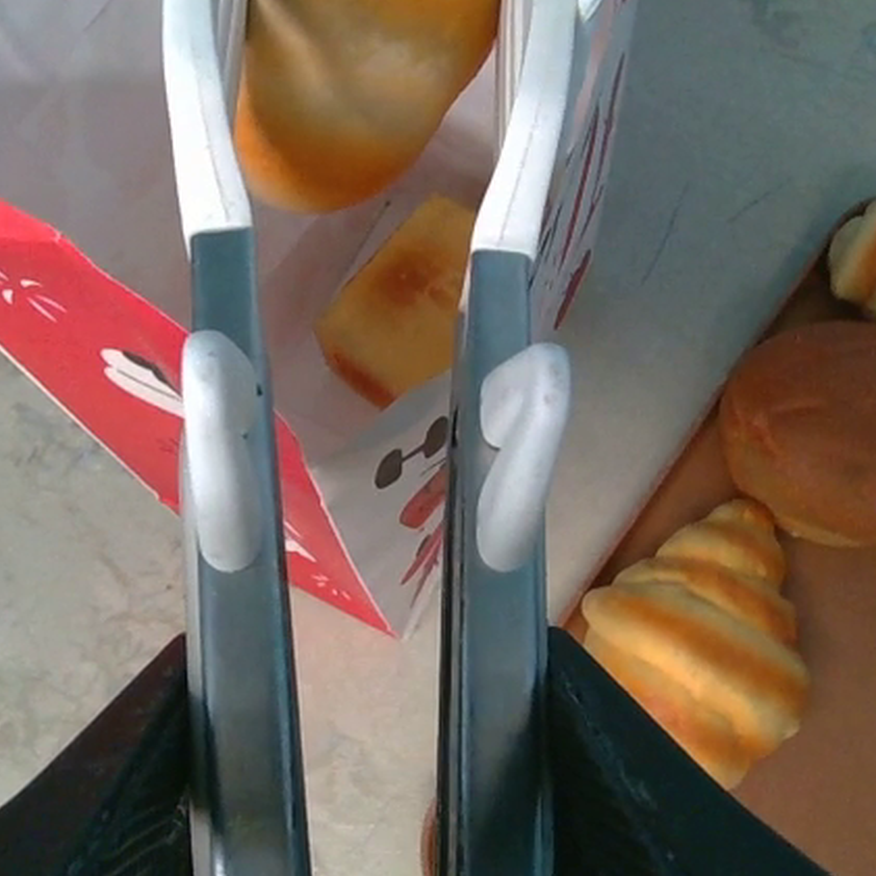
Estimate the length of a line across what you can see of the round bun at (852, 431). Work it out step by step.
True size ≈ 8.9 cm
Edges: (835, 322), (871, 541)
Size in pixels = √((871 − 835)² + (541 − 322)²) = 222 px
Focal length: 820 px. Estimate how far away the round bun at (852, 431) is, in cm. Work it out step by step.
Distance from the camera = focal length × true size / size in pixels = 820 × 8.9 / 222 = 32.9 cm
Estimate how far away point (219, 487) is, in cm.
7.9
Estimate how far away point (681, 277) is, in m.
0.395
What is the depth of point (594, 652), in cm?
31.2
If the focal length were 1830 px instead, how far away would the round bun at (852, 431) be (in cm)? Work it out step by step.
Distance from the camera = focal length × true size / size in pixels = 1830 × 8.9 / 222 = 73.4 cm
